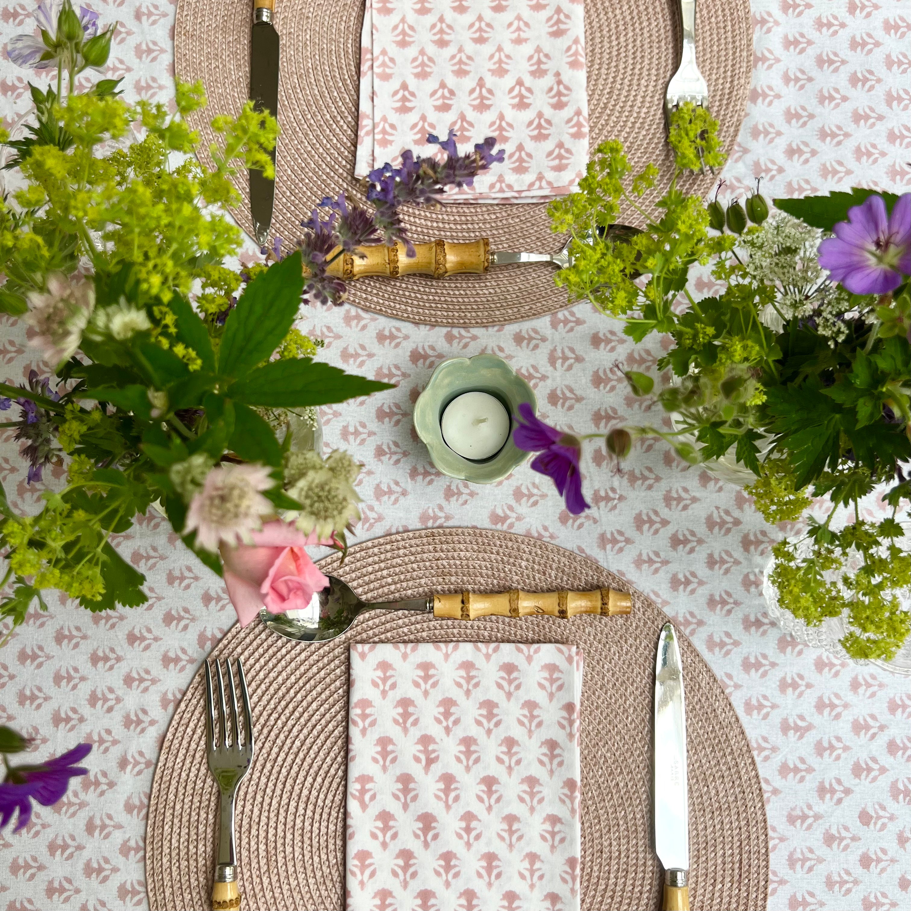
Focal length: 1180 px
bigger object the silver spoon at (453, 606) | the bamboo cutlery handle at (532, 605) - The silver spoon.
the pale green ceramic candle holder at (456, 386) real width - 71 millimeters.
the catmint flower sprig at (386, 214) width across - 42 millimeters.
